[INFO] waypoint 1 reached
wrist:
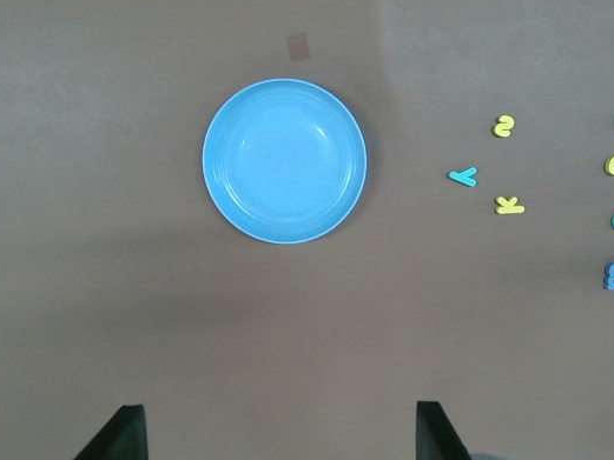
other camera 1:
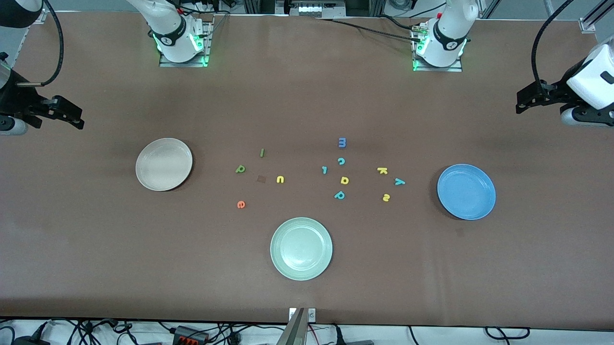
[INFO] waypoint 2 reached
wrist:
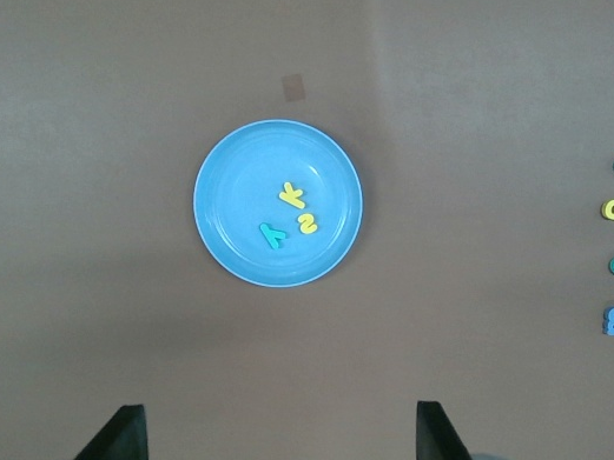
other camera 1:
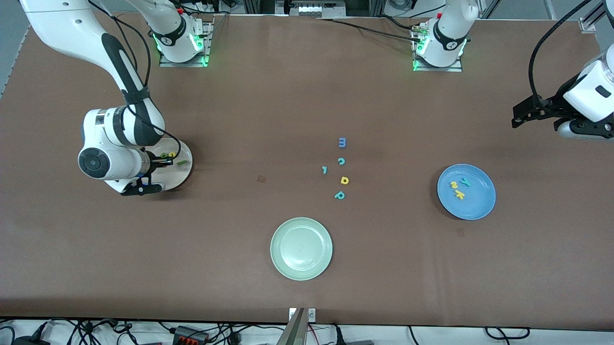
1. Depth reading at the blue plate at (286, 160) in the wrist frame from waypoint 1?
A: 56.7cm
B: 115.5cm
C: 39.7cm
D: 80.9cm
A
